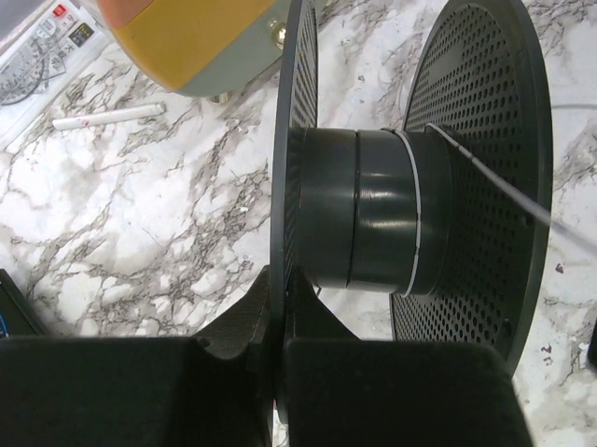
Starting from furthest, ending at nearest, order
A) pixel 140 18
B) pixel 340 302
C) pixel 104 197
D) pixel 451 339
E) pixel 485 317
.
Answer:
pixel 104 197 > pixel 340 302 > pixel 140 18 > pixel 451 339 > pixel 485 317

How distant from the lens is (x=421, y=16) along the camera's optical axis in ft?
1.27

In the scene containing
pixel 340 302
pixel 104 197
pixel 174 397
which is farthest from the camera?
pixel 104 197

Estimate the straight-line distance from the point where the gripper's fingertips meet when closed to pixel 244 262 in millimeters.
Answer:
237

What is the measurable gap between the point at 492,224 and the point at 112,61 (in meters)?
0.44

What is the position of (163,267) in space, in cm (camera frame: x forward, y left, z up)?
(38.5, 14.6, -4.2)

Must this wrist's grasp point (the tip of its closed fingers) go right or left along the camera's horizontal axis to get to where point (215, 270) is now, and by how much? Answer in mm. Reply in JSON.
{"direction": "left", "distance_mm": 83}

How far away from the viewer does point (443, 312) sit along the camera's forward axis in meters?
0.15

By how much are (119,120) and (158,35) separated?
0.624 feet

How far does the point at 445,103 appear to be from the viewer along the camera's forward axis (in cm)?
16.5

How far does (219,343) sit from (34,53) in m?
0.50

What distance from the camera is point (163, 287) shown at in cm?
38.4

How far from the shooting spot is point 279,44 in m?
0.33

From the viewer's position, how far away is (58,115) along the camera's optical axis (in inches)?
16.03

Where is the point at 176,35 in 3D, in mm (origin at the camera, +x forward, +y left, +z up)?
(251, 87, 134)

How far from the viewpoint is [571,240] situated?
359 millimetres

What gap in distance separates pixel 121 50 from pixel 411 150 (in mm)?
389

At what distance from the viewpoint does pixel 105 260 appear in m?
0.39

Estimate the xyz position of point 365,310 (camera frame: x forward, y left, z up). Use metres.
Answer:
(0.367, -0.064, -0.083)

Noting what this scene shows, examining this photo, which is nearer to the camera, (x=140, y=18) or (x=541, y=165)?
(x=541, y=165)

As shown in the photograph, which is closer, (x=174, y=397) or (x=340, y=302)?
(x=174, y=397)

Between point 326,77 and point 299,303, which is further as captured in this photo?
point 326,77

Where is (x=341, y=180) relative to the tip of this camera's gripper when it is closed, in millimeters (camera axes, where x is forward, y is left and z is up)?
(6, -24, 39)

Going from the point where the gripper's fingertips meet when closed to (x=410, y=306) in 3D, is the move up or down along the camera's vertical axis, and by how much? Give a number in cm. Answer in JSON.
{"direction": "down", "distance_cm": 2.2}

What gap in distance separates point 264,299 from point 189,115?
343mm

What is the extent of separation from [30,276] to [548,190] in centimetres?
47.3

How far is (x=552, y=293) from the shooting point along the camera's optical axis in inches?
14.01
